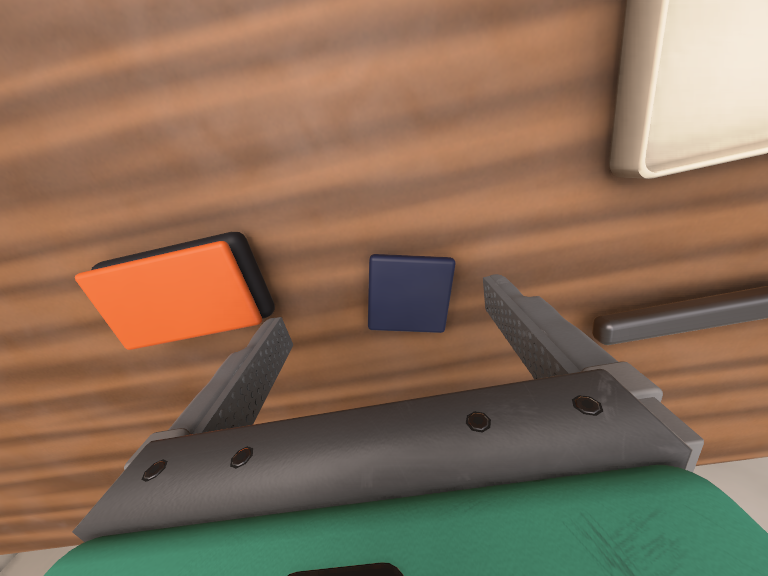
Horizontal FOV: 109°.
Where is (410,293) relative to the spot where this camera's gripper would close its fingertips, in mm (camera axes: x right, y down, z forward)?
(17, -10, 17)

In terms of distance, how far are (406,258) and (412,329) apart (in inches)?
1.92

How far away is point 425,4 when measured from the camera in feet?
0.40

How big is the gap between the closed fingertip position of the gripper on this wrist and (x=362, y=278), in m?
0.03

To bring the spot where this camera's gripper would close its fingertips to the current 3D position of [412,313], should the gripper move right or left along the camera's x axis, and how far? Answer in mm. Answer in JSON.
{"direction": "right", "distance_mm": 19}

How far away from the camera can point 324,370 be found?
0.20 meters

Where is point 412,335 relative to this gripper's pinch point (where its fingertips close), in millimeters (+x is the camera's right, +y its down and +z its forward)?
(21, 19, 39)

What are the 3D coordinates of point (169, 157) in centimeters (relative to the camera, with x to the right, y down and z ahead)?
(-11.5, -7.0, 14.6)

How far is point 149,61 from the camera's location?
0.13 metres

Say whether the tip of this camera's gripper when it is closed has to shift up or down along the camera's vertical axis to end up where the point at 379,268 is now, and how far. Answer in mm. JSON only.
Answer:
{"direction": "up", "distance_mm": 25}

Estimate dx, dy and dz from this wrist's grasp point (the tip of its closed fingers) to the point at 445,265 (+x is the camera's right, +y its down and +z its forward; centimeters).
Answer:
(3.7, -2.7, 1.0)

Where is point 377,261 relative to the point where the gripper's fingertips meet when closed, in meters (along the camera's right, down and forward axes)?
(-0.003, -0.029, 0.009)

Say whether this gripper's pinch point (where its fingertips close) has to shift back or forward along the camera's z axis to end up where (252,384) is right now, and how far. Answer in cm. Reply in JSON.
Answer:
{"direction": "back", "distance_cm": 3.6}

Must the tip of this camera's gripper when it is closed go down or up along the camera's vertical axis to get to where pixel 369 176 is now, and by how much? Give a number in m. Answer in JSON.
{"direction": "up", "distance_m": 0.075}

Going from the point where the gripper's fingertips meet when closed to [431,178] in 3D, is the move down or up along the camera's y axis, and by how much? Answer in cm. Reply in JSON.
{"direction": "up", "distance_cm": 7.4}

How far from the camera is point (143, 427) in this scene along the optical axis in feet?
0.75

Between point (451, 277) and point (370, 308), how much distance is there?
0.05 meters

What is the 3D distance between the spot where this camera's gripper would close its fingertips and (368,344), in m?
0.05

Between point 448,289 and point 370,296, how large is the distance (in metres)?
0.05

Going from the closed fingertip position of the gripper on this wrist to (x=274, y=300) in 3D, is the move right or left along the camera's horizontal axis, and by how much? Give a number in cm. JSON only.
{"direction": "left", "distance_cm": 7.2}
